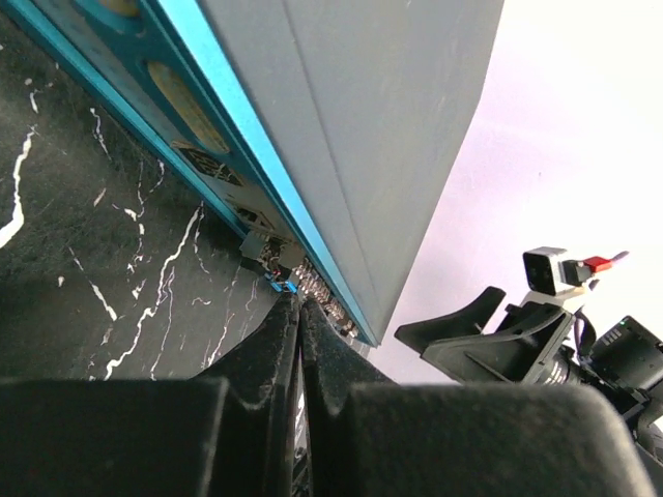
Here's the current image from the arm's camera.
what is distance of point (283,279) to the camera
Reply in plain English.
Around 16.0 centimeters.
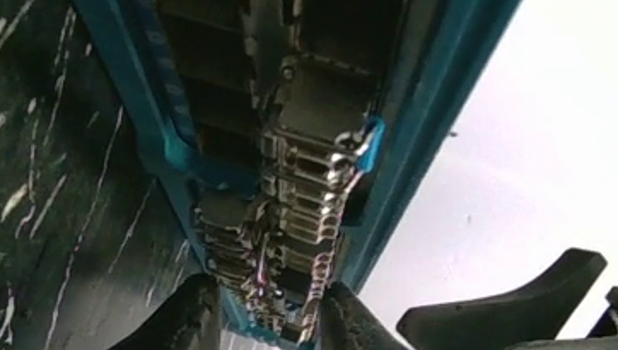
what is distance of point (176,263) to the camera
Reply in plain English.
Around 17.6 centimeters.
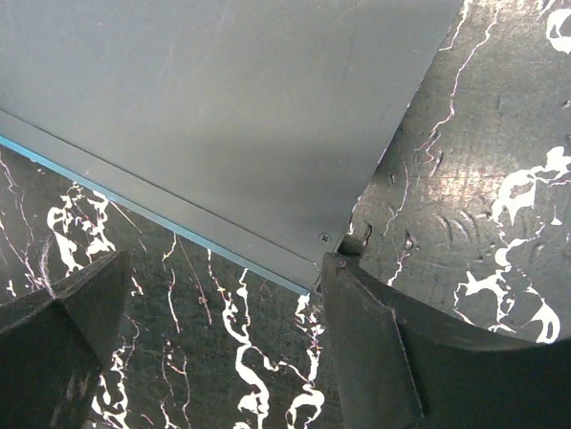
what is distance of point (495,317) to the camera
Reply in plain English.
Around 23.6 centimeters.
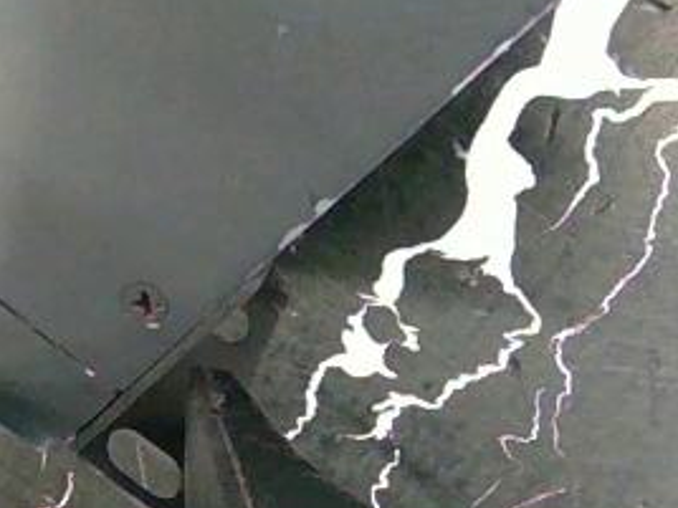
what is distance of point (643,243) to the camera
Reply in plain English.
Around 15.4 centimeters.
